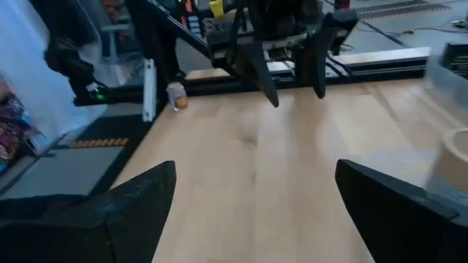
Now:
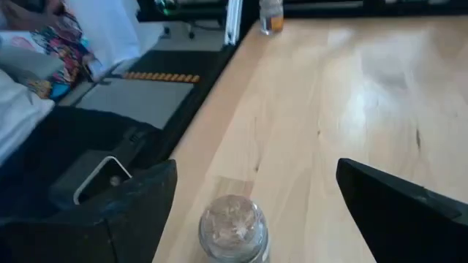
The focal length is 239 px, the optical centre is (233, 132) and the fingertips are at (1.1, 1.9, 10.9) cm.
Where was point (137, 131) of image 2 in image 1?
[62, 201]
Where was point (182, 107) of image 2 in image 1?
[110, 170]
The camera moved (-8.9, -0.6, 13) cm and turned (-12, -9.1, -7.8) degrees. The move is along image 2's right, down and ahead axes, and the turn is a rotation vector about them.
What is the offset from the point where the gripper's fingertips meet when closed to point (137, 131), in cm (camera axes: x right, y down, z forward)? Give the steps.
Same point in image 1: (62, 201)
Lens distortion: small, but the shift is too small to rely on once the turn is undone
Estimated depth: about 22.8 cm
Right of the camera = (x - centre x) * depth / focal length = (137 - 233) * 22.8 / 239 = -9.2 cm
Down from the camera = (y - centre y) * depth / focal length = (131 - 132) * 22.8 / 239 = -0.1 cm
From the fingertips = (right, down, depth) - fingertips = (-9.2, -0.1, 22.8) - (1.1, 1.9, 10.9) = (-10.3, -2.0, 11.9) cm
If I closed now, would that point be between the fingertips? no
